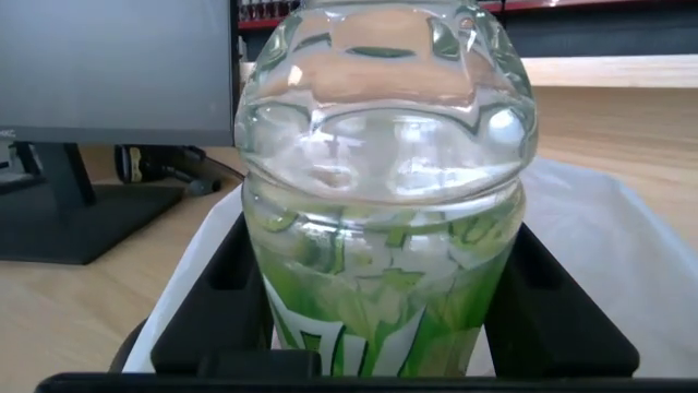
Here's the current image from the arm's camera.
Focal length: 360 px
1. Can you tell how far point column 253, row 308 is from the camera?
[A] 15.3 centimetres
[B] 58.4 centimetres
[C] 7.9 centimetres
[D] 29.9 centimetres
C
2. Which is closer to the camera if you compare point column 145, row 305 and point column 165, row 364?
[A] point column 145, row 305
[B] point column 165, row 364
B
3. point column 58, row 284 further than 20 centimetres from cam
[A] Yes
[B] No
A
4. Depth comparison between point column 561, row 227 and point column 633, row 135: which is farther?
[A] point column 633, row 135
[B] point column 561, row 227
A
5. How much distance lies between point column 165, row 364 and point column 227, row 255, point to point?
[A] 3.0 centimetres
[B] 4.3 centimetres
A
